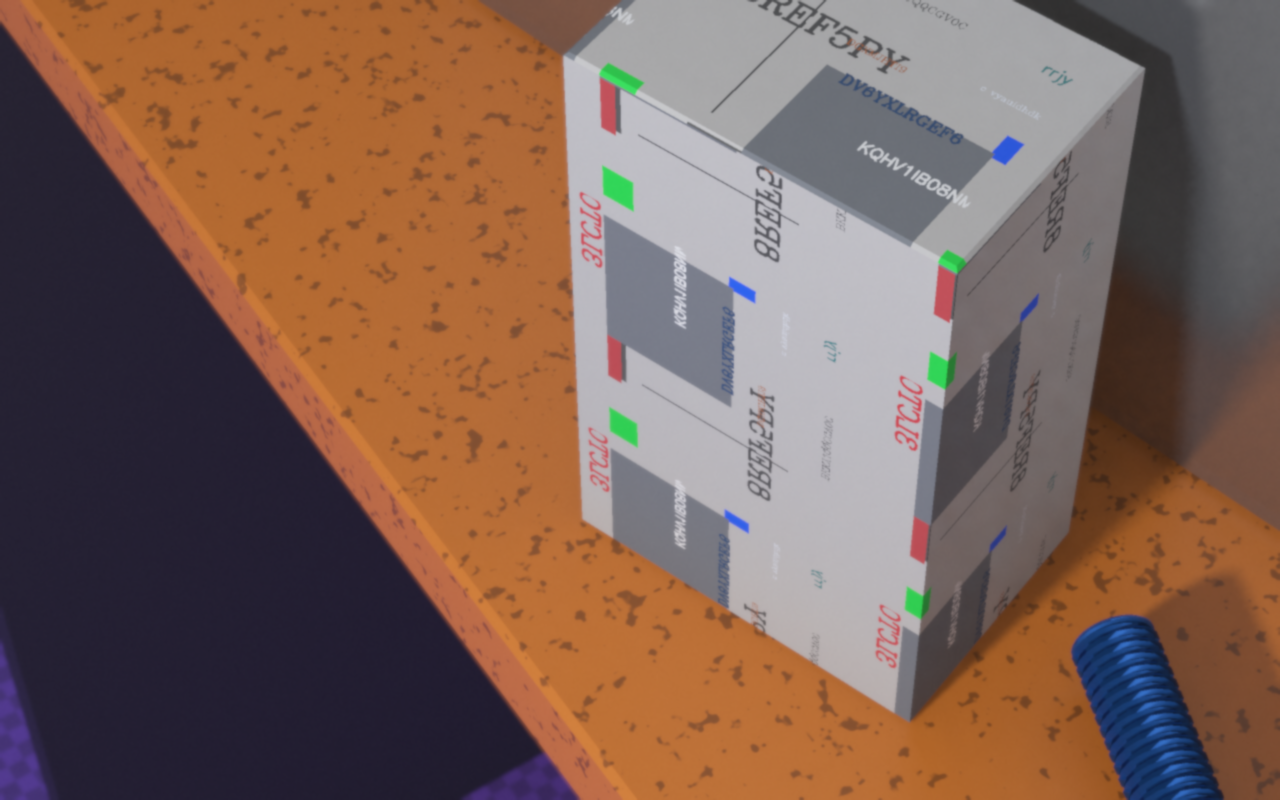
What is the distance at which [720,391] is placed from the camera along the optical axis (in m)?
0.67

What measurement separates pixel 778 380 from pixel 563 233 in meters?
0.16

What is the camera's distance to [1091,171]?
62.7 cm

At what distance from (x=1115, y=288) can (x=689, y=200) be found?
12.8 cm

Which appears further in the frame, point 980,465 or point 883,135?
point 980,465

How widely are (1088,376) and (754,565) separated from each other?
0.09 meters

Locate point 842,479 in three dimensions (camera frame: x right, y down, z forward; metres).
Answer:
(0.042, 0.016, 0.664)

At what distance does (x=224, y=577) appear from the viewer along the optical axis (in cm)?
142.9

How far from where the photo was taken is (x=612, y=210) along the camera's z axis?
0.65m

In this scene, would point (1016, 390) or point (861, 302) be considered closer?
point (861, 302)

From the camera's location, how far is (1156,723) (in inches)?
27.05

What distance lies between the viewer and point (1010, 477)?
0.68 meters

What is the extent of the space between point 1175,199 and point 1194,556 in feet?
0.36

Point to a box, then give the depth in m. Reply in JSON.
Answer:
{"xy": [842, 307], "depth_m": 0.622}

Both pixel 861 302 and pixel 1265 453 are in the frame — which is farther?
pixel 1265 453

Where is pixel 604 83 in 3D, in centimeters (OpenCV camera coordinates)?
(-0.7, -6.2, 62.4)

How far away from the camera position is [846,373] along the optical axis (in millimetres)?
637

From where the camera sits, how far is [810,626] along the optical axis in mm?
714
